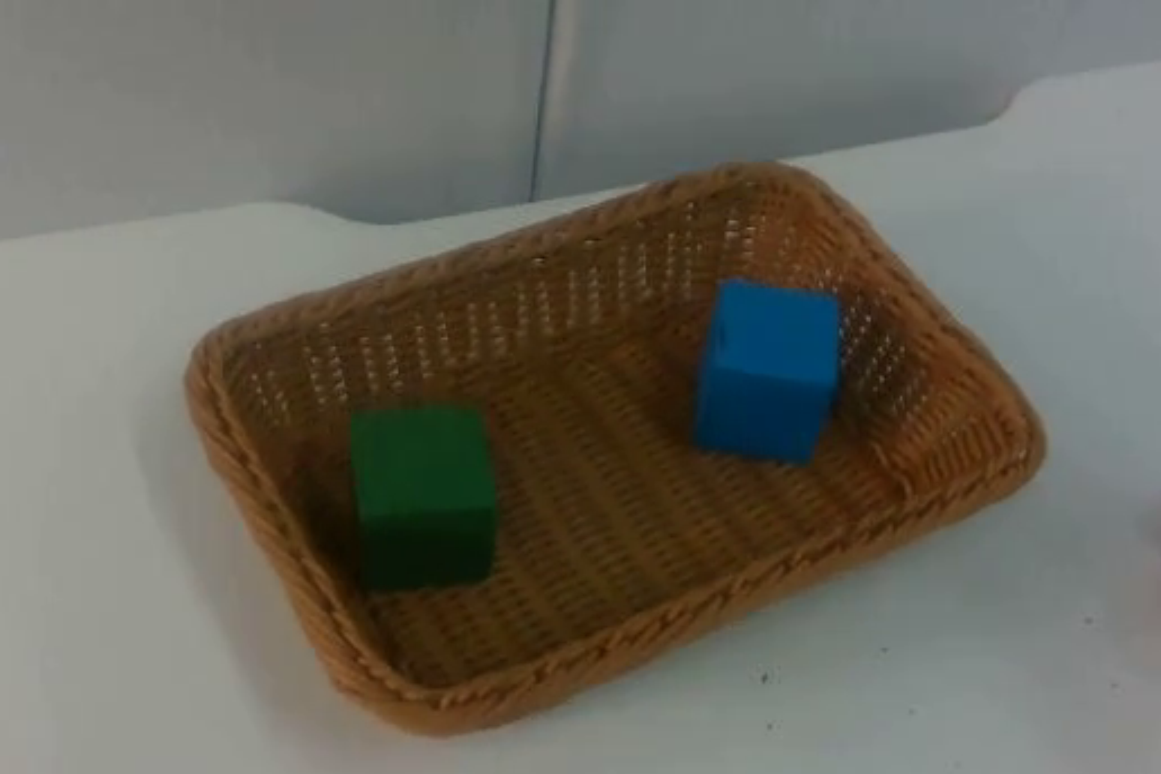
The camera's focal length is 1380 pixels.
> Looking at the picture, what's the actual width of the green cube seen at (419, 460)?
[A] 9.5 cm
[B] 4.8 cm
[B] 4.8 cm
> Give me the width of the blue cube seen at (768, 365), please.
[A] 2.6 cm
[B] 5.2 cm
[B] 5.2 cm
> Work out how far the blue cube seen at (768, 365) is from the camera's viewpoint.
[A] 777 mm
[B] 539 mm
[B] 539 mm
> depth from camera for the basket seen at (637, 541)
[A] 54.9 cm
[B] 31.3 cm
[A] 54.9 cm
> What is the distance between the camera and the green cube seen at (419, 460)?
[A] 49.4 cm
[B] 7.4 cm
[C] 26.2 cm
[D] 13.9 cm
[A] 49.4 cm
